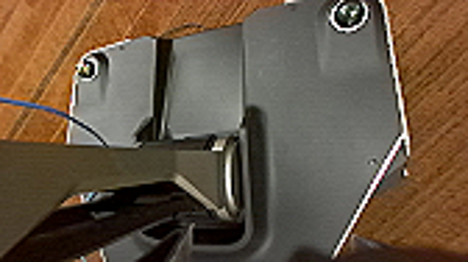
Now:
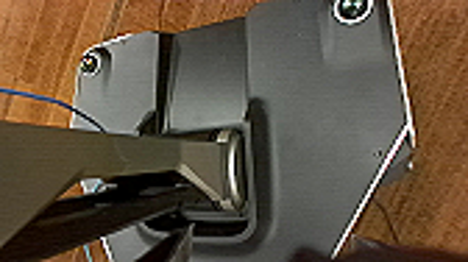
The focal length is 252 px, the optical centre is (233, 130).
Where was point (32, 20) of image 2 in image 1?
out of view
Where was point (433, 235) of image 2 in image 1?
out of view
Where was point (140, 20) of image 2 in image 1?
out of view
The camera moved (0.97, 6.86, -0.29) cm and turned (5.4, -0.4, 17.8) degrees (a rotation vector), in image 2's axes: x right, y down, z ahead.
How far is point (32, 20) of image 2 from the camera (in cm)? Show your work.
Same point in image 1: out of view, so can't triangulate
Estimated depth ≈ 103.1 cm
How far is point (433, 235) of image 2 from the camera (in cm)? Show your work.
Same point in image 1: out of view, so can't triangulate
Estimated depth ≈ 58.2 cm
